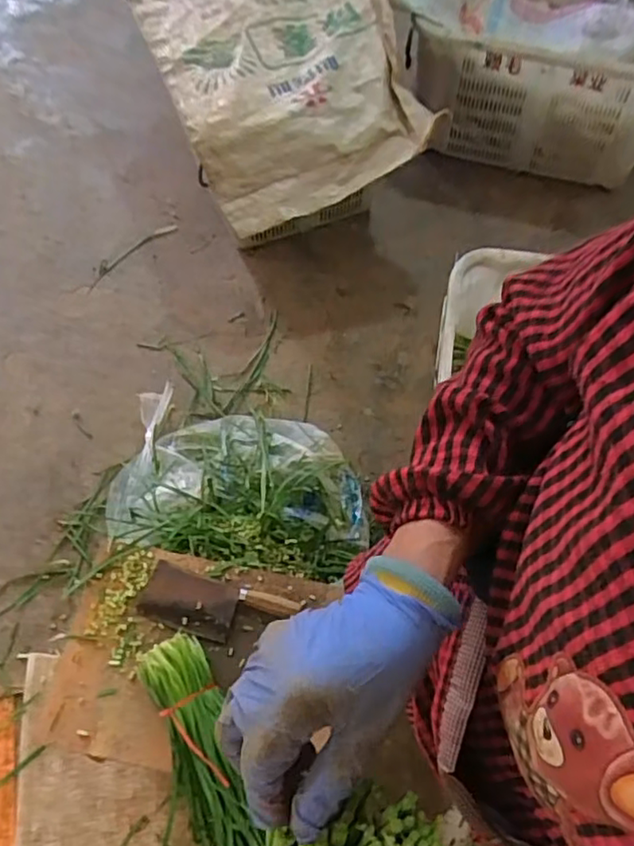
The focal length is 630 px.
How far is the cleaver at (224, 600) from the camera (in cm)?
108.2
